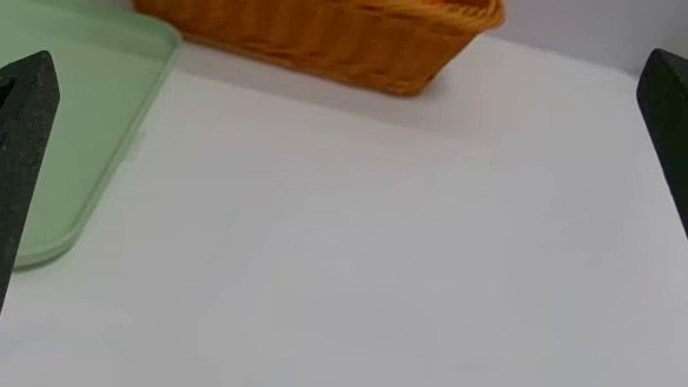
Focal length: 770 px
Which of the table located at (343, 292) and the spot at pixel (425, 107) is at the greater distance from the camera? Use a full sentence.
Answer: In this photo, of the table located at (343, 292) and the spot at pixel (425, 107), the more distant one is the spot at pixel (425, 107).
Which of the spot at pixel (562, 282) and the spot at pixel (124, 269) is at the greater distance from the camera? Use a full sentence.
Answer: In this photo, of the spot at pixel (562, 282) and the spot at pixel (124, 269), the more distant one is the spot at pixel (562, 282).
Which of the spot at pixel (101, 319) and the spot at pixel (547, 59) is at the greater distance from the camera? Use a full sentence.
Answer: In this photo, of the spot at pixel (101, 319) and the spot at pixel (547, 59), the more distant one is the spot at pixel (547, 59).
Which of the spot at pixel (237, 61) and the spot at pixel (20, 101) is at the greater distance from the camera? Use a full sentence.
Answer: In this photo, of the spot at pixel (237, 61) and the spot at pixel (20, 101), the more distant one is the spot at pixel (237, 61).
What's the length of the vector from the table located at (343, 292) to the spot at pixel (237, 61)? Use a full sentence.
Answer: In the real scene, the table located at (343, 292) and the spot at pixel (237, 61) are separated by 22.8 cm, point to point.
